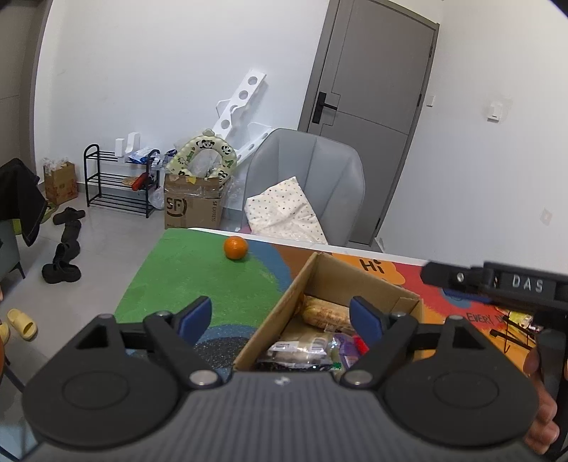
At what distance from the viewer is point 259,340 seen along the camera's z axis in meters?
0.224

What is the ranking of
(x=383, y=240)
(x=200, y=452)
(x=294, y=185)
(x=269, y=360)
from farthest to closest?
(x=383, y=240) → (x=294, y=185) → (x=269, y=360) → (x=200, y=452)

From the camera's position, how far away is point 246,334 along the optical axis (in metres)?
0.331

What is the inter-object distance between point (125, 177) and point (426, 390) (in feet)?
7.541

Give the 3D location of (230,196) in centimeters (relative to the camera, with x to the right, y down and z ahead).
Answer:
(-38.2, -30.7, 193.7)

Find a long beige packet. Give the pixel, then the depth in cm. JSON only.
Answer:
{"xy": [325, 313], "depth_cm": 32.9}

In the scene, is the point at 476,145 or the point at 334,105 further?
the point at 334,105

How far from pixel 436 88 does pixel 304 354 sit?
2.048 m

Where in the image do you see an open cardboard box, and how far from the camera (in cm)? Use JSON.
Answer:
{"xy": [359, 280], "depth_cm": 33.4}

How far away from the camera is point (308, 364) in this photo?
22.4 cm

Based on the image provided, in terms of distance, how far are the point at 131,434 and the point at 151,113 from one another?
7.005 feet

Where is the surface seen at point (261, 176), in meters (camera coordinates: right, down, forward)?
(-0.082, -0.240, 1.023)

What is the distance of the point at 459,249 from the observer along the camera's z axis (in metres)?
1.192

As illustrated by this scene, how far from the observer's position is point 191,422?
0.043m

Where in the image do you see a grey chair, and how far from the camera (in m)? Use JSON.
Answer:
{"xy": [319, 166], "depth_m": 1.070}

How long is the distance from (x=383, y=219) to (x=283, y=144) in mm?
1437

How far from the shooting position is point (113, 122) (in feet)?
5.477

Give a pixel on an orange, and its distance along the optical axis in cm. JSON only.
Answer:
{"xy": [234, 247], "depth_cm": 45.9}

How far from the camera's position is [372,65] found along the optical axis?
61.11 inches

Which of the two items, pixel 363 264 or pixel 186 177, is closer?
pixel 363 264

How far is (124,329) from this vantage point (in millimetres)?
84
